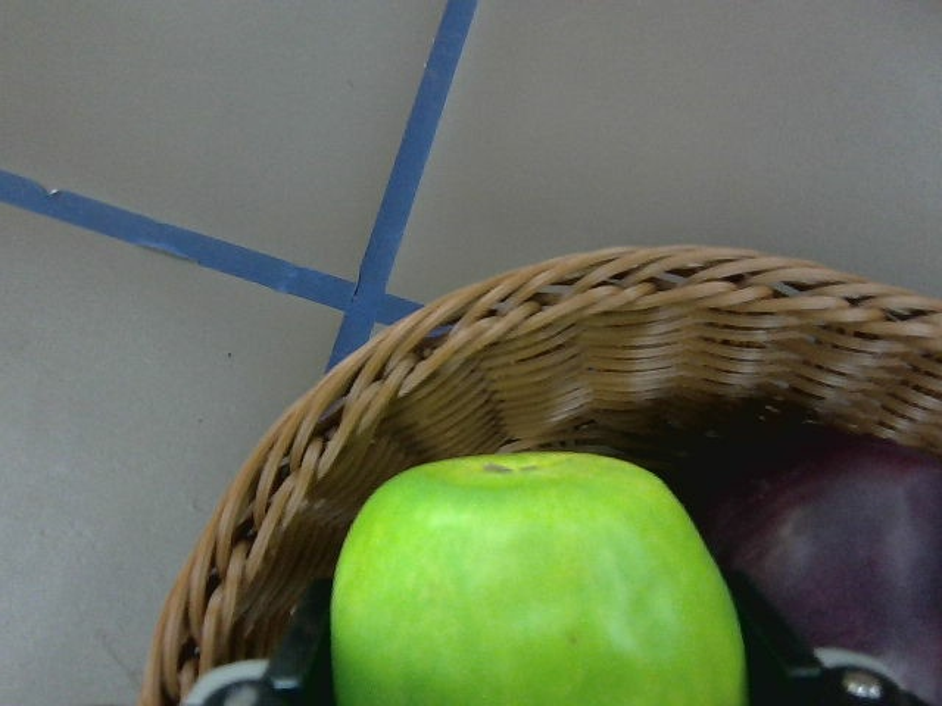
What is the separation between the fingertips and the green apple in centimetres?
2.5
